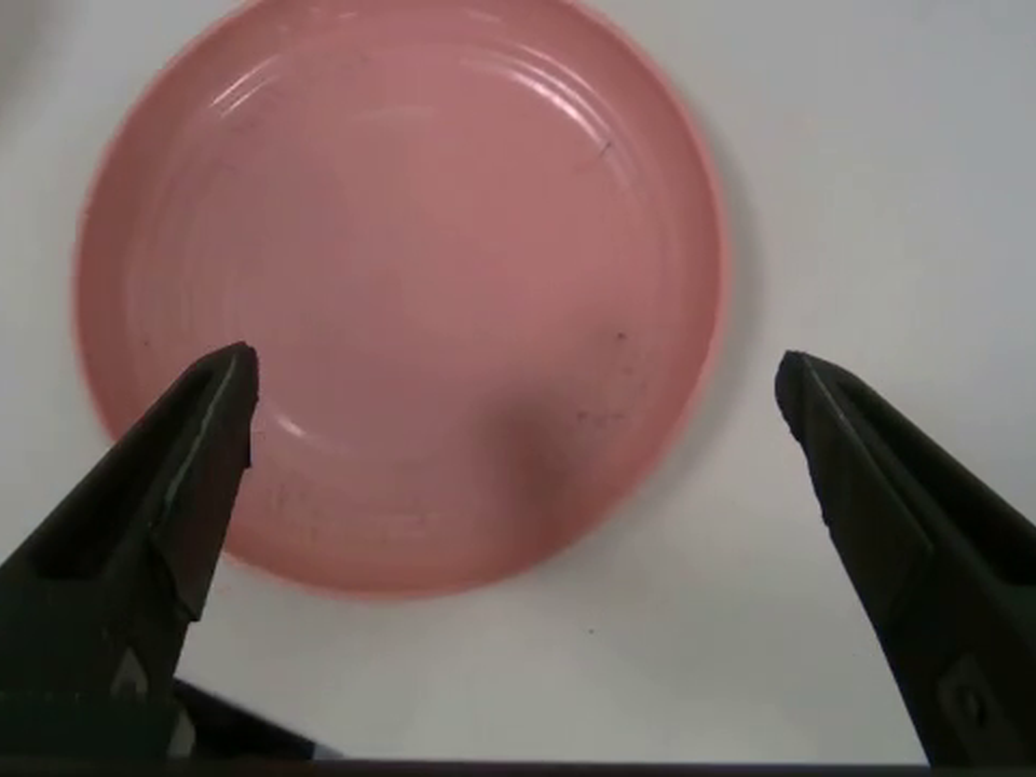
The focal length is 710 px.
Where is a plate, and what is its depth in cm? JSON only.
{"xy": [409, 281], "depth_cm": 23.6}
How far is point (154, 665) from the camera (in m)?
0.082
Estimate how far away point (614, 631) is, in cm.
20.9
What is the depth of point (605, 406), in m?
0.212
